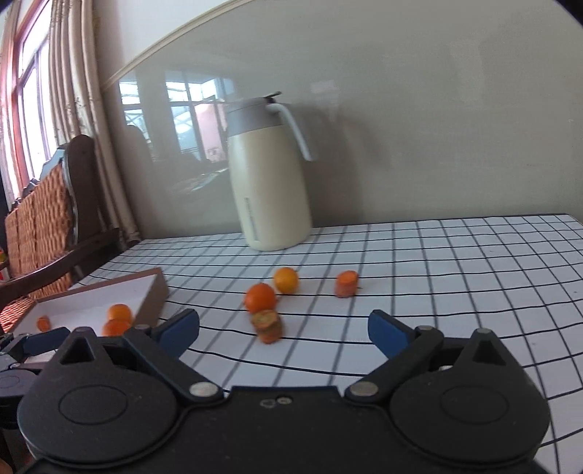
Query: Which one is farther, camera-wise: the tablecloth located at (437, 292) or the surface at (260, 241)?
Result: the surface at (260, 241)
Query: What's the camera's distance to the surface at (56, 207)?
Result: about 65.9 centimeters
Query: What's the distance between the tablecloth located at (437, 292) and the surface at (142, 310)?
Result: about 35.9 centimeters
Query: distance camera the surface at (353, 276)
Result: about 31.4 centimeters
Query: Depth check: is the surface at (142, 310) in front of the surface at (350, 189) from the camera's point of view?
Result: yes
